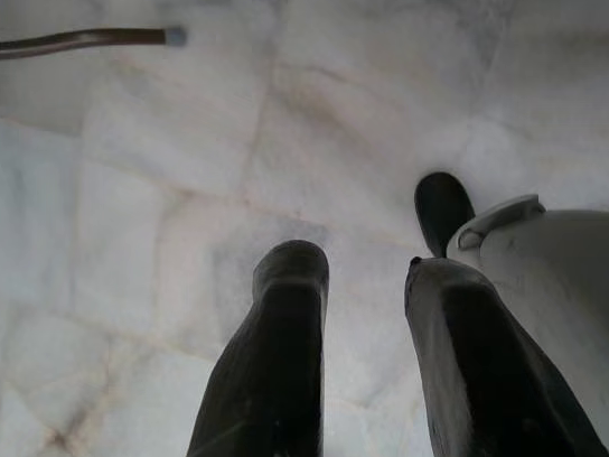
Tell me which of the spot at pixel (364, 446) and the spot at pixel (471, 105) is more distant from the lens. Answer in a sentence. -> Of the spot at pixel (364, 446) and the spot at pixel (471, 105), the one with the larger depth is the spot at pixel (364, 446).
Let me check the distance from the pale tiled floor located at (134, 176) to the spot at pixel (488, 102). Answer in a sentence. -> The vector from the pale tiled floor located at (134, 176) to the spot at pixel (488, 102) has a length of 53.4 centimeters.
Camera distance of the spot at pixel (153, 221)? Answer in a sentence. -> The camera sees the spot at pixel (153, 221) at a depth of 72.5 centimeters.
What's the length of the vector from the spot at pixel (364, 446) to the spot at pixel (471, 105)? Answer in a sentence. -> The spot at pixel (471, 105) lies at a distance from the spot at pixel (364, 446) of about 52.6 centimeters.
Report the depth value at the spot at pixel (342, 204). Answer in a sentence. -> The photo places the spot at pixel (342, 204) at a depth of 65.3 centimeters.
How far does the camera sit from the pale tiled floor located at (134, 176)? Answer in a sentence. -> In this image, the depth of the pale tiled floor located at (134, 176) is roughly 72.2 centimeters.
